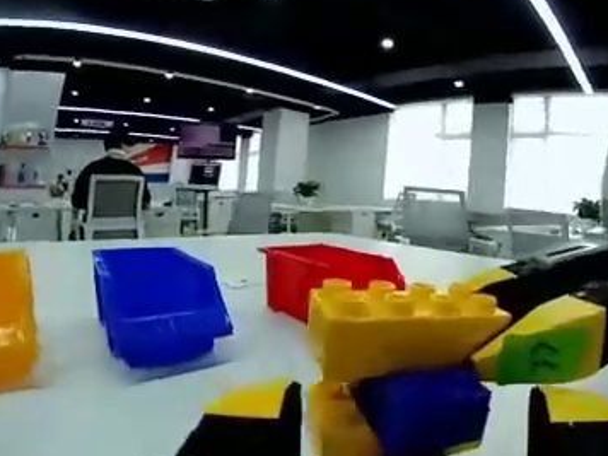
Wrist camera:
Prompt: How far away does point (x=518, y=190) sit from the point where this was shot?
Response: About 421.9 centimeters

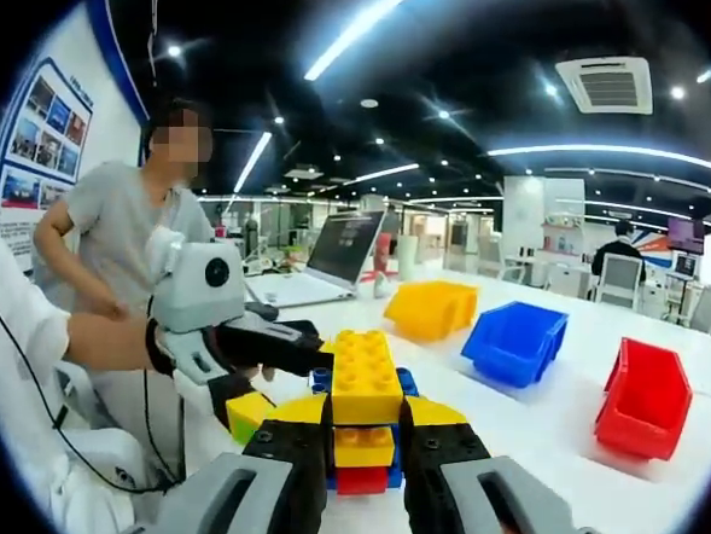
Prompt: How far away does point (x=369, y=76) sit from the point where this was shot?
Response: About 232.2 centimeters

